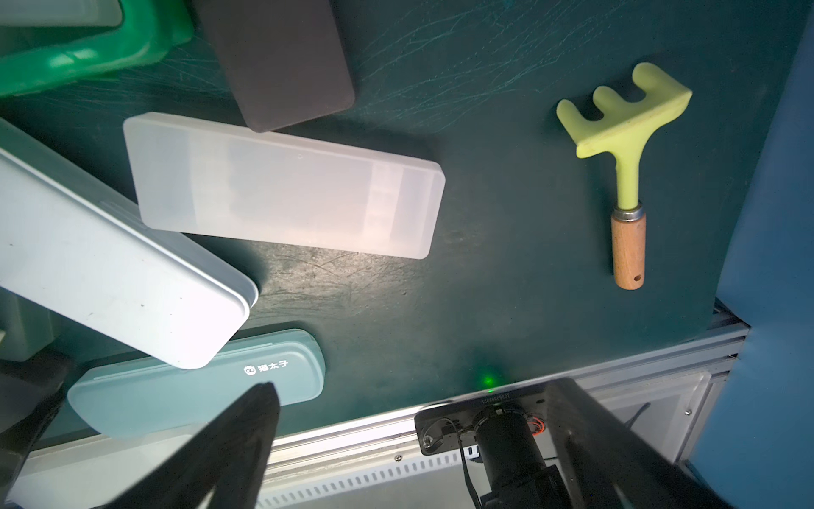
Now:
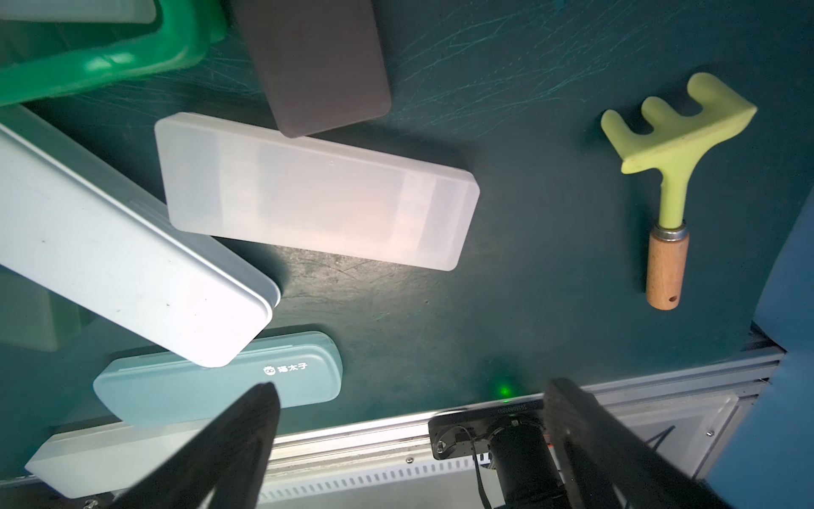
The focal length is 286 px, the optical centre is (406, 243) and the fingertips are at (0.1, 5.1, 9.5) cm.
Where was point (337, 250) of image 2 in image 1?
[311, 243]
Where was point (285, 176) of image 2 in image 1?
[256, 171]
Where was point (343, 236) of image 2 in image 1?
[316, 229]
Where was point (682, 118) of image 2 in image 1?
[628, 104]
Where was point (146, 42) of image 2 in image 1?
[108, 39]
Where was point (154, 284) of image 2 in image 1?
[127, 285]
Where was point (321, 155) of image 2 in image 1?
[290, 149]
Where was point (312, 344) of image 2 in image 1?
[293, 341]
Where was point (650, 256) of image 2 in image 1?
[613, 238]
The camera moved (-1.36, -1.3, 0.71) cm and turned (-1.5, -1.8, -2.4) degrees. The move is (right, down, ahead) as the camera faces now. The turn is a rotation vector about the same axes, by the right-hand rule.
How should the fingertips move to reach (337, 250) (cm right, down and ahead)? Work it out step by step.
Match in image 1: (311, 243)
Lens distortion: small
Without the rotation = (311, 243) rotated by (1.5, 1.8, 2.4) degrees = (321, 232)
Shift in y = 232 - 250 = -18 px
Pixels from centre = 232 - 243 = -11 px
Depth = (focal length * move down - pixels from centre * move ahead) / shift = (286 * (-1.3) - (-11) * 0.71) / (-18) = (-371.8 - (-7.81)) / (-18) = -363.99 / (-18) = 20.2 cm
Right of the camera = (x - centre x) * depth / focal length = (337 - 406) * 20.2 / 286 = -4.9 cm
Down from the camera = (y - centre y) * depth / focal length = (250 - 243) * 20.2 / 286 = 0.5 cm
Offset = (right, down, depth) - fingertips = (-4.9, 0.5, 20.2) - (0.1, 5.1, 9.5) = (-5.0, -4.6, 10.7) cm
Between the fingers? no
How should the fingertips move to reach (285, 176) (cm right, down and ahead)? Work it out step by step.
Match in image 1: (256, 171)
Lens distortion: small
Without the rotation = (256, 171) rotated by (1.5, 1.8, 2.4) degrees = (269, 158)
Shift in y = 158 - 176 = -18 px
Pixels from centre = 158 - 243 = -85 px
Depth = (focal length * move down - pixels from centre * move ahead) / shift = (286 * (-1.3) - (-85) * 0.71) / (-18) = (-371.8 - (-60.35)) / (-18) = -311.45 / (-18) = 17.3 cm
Right of the camera: about -7.3 cm
Down from the camera: about -3.8 cm
Offset = (right, down, depth) - fingertips = (-7.3, -3.8, 17.3) - (0.1, 5.1, 9.5) = (-7.4, -8.9, 7.8) cm
Between the fingers? no
